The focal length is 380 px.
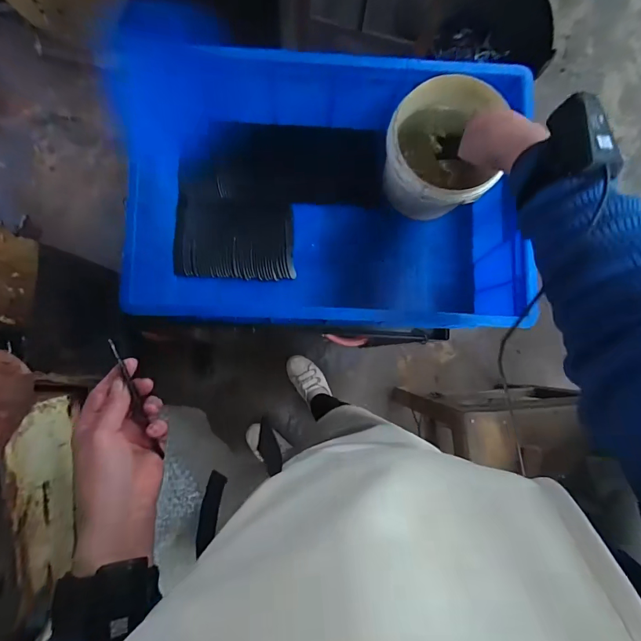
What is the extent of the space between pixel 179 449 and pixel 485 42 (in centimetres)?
150.8

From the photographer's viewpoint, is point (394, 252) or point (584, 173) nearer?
point (584, 173)

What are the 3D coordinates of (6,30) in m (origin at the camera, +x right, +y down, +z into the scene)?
(-0.949, -0.876, 1.139)

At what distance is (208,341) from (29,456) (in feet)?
2.725

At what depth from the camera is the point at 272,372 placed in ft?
4.092

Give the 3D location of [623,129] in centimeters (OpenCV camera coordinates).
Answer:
(110.0, -69.4, 137.1)

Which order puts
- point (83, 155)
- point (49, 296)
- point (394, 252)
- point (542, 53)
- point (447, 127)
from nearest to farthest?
point (447, 127) < point (394, 252) < point (49, 296) < point (542, 53) < point (83, 155)

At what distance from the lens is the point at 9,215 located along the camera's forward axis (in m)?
1.227

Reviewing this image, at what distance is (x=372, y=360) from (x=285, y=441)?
38.1cm

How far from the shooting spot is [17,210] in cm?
122.6

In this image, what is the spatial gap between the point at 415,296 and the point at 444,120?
0.834 ft

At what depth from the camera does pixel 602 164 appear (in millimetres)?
275

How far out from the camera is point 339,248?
0.614m

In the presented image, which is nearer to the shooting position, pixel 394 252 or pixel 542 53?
pixel 394 252

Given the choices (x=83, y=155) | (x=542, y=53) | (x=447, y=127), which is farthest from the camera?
(x=83, y=155)

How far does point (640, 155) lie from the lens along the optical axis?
136.0 centimetres

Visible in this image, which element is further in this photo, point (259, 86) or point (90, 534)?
point (259, 86)

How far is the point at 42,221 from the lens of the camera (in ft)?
4.101

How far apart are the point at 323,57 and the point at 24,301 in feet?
2.057

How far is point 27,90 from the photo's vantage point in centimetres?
117.1

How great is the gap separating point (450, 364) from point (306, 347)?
1.619 ft

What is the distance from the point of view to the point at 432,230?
625 mm

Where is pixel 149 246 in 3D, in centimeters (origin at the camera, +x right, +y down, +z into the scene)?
(-22.5, -9.8, 49.8)
